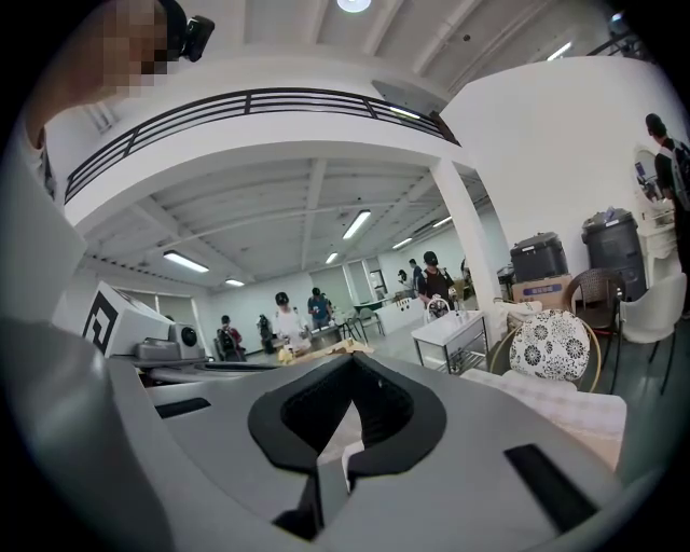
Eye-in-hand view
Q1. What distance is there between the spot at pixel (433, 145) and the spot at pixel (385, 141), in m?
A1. 0.834

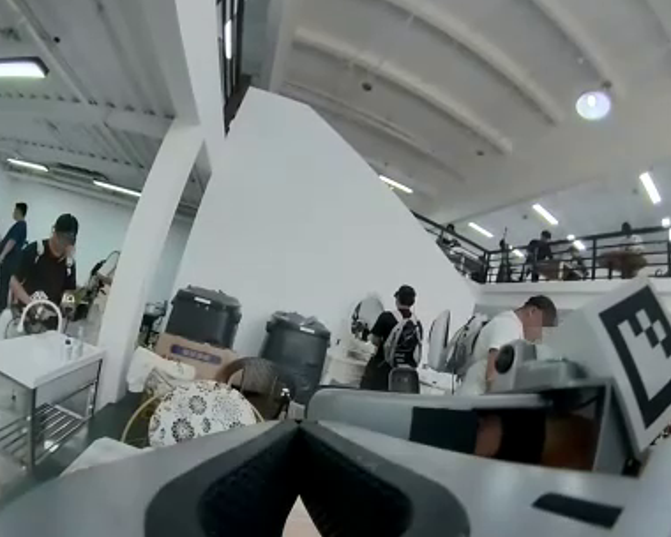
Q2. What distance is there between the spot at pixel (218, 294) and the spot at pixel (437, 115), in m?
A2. 5.776

